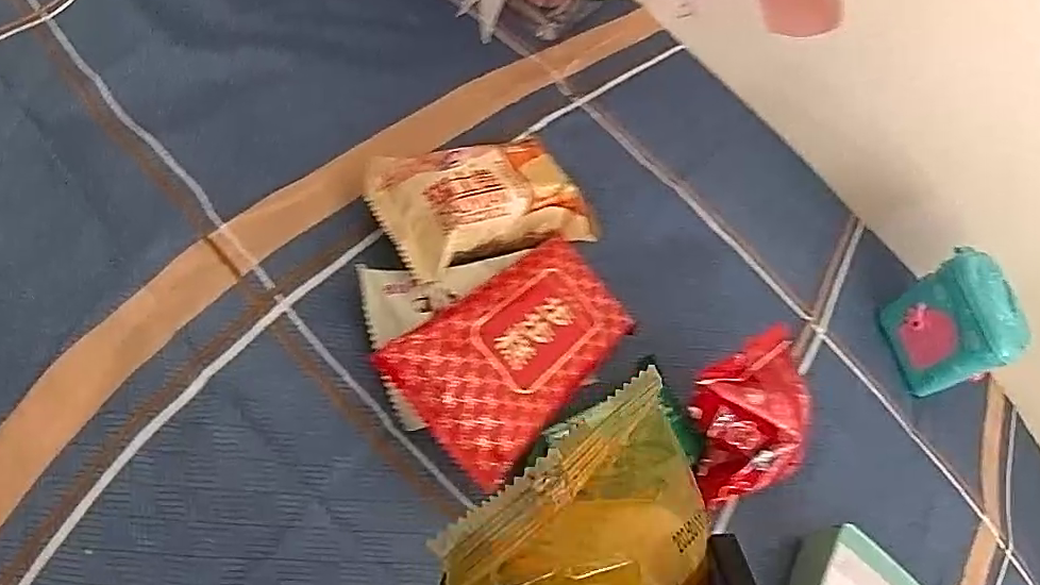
If a fog effect that thickens with distance were added to this image, which of the red pouch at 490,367 or the yellow snack packet at 585,558 would look more washed out? -> the red pouch
If a radar at the camera scanned the scene, which of the red pouch or the yellow snack packet at 585,558 would give the longer echo delay? -> the red pouch
